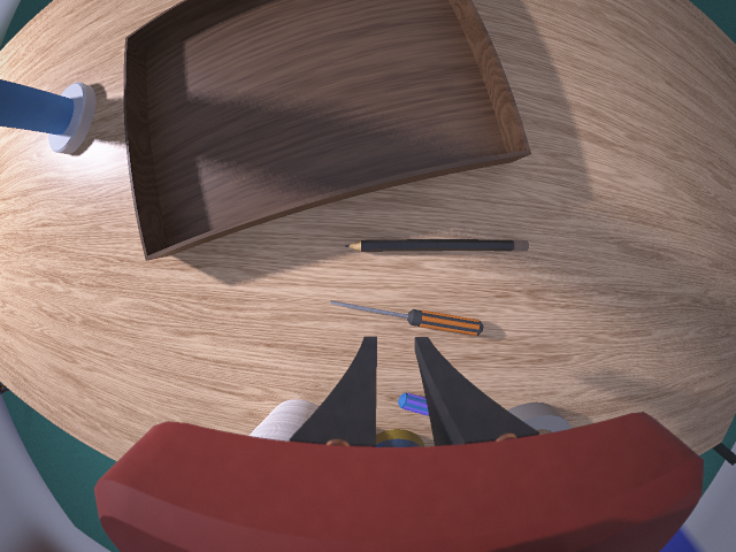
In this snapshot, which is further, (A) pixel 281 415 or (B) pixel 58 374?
(B) pixel 58 374

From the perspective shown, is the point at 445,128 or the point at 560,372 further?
the point at 560,372

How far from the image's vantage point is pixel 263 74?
21.1cm

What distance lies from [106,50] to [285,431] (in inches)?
18.50

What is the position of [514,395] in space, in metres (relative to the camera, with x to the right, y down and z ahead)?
(0.139, 0.113, 0.254)

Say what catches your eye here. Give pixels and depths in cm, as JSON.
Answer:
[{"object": "pencil", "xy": [438, 245], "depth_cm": 22.5}, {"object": "tray", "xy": [304, 108], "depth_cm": 21.6}, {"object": "screwdriver", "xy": [429, 320], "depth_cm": 23.0}]

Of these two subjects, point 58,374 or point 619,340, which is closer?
point 619,340

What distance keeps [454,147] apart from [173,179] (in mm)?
242

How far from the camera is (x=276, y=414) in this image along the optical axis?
23.2 centimetres

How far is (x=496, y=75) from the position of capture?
18.1 centimetres

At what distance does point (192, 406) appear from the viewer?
0.273 m

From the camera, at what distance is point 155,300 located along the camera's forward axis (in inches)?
9.97

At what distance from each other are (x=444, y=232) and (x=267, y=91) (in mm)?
186

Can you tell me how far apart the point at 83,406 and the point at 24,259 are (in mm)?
244

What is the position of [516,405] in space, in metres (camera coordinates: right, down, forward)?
(0.144, 0.125, 0.256)

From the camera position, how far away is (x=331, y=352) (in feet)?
0.829

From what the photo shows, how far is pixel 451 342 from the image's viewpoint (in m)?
0.247

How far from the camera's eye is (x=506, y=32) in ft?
0.644
